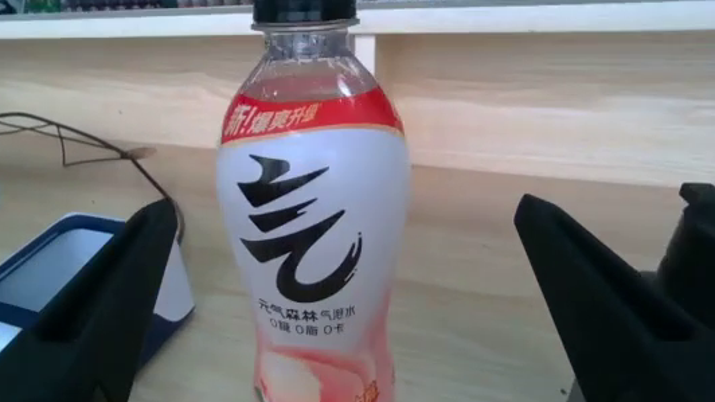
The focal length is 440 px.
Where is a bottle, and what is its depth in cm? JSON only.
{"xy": [313, 167], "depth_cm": 11.6}
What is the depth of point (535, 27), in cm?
33.5
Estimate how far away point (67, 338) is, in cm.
7.8
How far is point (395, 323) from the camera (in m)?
0.292
